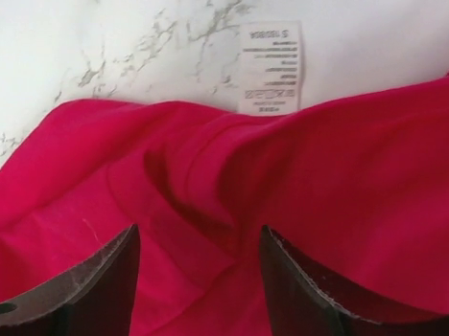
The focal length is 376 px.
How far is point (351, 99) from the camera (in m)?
0.127
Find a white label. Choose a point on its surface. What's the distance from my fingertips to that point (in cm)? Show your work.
Where the fingertips would meet: at (198, 236), depth ≈ 14.9 cm
White label: at (270, 67), depth ≈ 15.9 cm
Ahead = object depth − fingertip depth = 15.9 − 14.9 = 1.0 cm
Right of the fingertips ≈ 3.1 cm
Down from the fingertips ≈ -7.1 cm
Straight-line distance = √(ahead² + right² + down²) = √(1.0² + 3.1² + (-7.1)²) = 7.8 cm
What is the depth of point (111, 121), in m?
0.171
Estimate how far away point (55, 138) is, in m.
0.183
